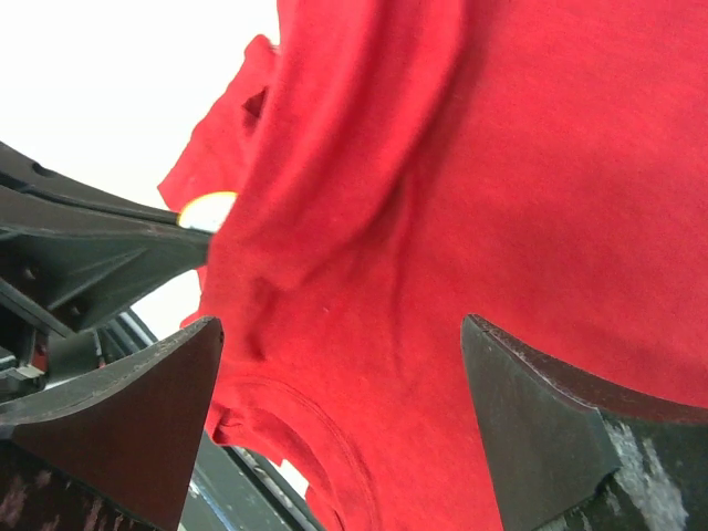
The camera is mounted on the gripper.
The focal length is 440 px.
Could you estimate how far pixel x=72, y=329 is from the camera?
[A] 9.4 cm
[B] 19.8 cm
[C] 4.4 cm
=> B
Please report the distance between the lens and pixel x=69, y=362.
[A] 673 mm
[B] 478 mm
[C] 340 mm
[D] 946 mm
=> B
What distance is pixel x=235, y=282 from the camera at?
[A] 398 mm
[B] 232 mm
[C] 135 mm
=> B
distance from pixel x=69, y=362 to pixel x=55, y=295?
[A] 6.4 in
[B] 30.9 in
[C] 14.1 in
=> C
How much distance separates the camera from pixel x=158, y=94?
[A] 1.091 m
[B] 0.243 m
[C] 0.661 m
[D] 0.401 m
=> D
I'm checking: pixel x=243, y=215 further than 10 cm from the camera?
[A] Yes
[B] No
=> A
